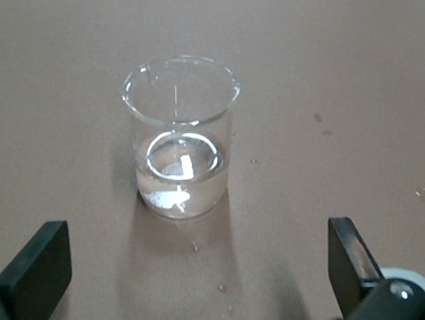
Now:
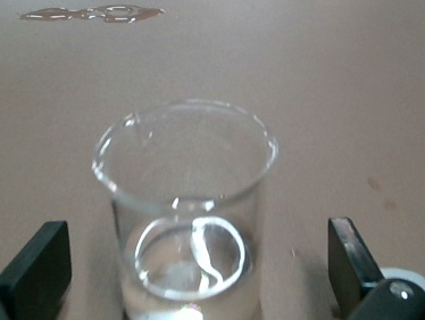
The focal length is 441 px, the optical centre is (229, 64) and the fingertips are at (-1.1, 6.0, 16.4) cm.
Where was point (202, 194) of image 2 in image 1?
[191, 119]
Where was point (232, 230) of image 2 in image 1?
[209, 143]
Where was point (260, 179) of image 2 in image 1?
[231, 110]
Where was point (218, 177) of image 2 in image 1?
[202, 108]
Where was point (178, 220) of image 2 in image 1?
[175, 133]
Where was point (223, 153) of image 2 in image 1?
[206, 91]
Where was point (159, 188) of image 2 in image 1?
[160, 114]
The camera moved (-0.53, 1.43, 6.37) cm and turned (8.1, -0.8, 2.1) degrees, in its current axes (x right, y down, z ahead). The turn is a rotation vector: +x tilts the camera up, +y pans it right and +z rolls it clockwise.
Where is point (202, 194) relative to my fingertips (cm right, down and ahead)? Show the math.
In image 1: (191, 119)
Lens distortion: small
Corrected for the turn = (191, 119) rotated by (-8.1, 0.8, -2.1) degrees = (199, 185)
Shift in y = 185 − 194 = -9 px, too small to triangulate
Depth ≈ 19.2 cm
Right of the camera = (x − centre x) × depth ÷ focal length = (202 − 229) × 19.2 ÷ 441 = -1.2 cm
Down from the camera = (y − centre y) × depth ÷ focal length = (194 − 64) × 19.2 ÷ 441 = 5.7 cm
From the fingertips = (right, down, depth) − fingertips = (-1.2, 5.7, 19.2) − (-1.1, 6.0, 16.4) = (-0.1, -0.3, 2.8) cm
Would the fingertips close on that exact spot? no
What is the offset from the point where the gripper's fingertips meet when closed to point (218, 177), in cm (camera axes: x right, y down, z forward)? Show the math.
In image 1: (202, 108)
Lens distortion: small
Corrected for the turn = (202, 108) rotated by (-8.1, 0.8, -2.1) degrees = (210, 173)
Shift in x = 210 − 218 = -8 px, too small to triangulate
Depth ≈ 20.3 cm
Right of the camera = (x − centre x) × depth ÷ focal length = (218 − 229) × 20.3 ÷ 441 = -0.5 cm
Down from the camera = (y − centre y) × depth ÷ focal length = (177 − 64) × 20.3 ÷ 441 = 5.2 cm
From the fingertips = (right, down, depth) − fingertips = (-0.5, 5.2, 20.3) − (-1.1, 6.0, 16.4) = (0.6, -0.8, 3.9) cm
Would the fingertips close on that exact spot? no
